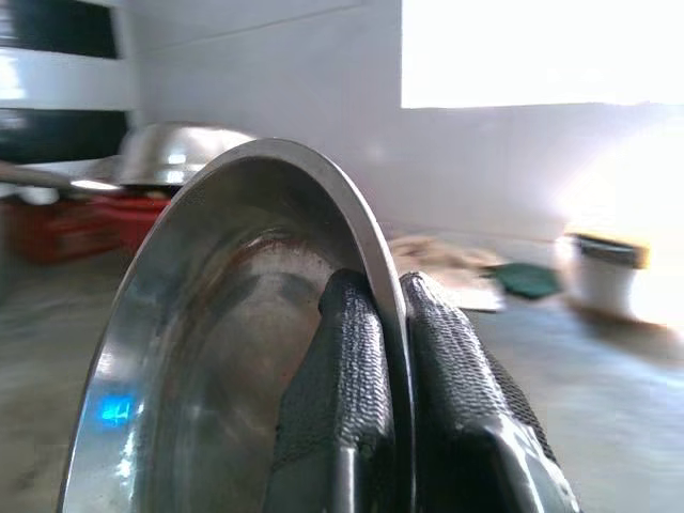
Quick check: how far is the spot at (x=107, y=368) from the spot at (x=212, y=41), in cm?
74
How far into the scene is the spot at (x=564, y=290), counting from the camera, in cm?
46
If you measured straight from the spot at (x=627, y=444) to the spot at (x=130, y=395) with a ruler, what would you get, in cm?
26
Quick one: the spot at (x=107, y=368) or the spot at (x=212, y=41), which is farther out from the camera?
spot at (x=212, y=41)
